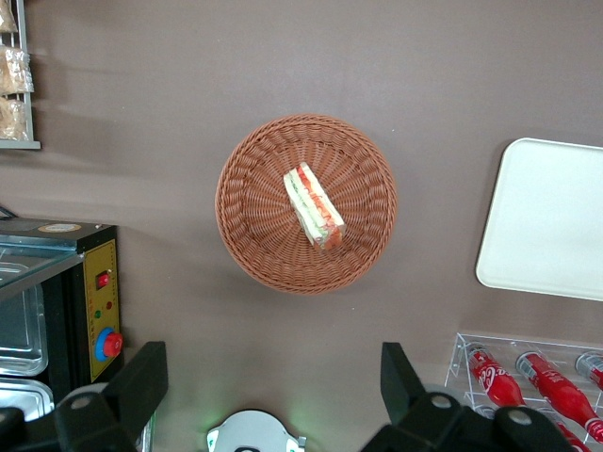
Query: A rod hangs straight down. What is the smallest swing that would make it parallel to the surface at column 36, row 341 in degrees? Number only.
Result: 81
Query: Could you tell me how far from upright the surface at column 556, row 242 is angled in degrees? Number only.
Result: 89
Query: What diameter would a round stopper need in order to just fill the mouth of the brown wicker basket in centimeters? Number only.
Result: 27.6
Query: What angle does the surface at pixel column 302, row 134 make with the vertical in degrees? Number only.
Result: 39
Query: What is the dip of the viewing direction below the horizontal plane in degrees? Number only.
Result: 78
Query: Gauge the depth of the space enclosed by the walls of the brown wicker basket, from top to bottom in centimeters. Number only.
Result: 4.7
